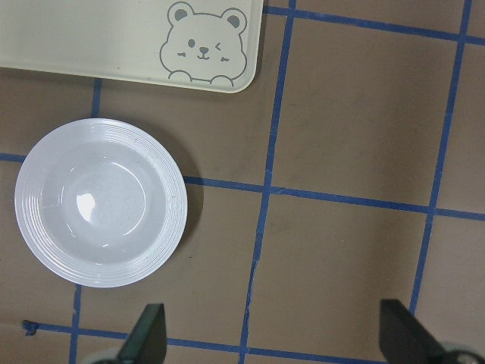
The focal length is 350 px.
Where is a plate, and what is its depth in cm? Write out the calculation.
Position in the image: (101, 195)
Edge pixels: (39, 141), (162, 264)
Size in pixels = √((162 − 39)² + (264 − 141)²) = 174 px
Actual size ≈ 22.2 cm
Distance from the camera = focal length × actual size ÷ size in pixels = 350 × 22.2 ÷ 174 = 44.7 cm
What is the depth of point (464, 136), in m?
0.491
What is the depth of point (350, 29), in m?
0.472
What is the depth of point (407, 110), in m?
0.485
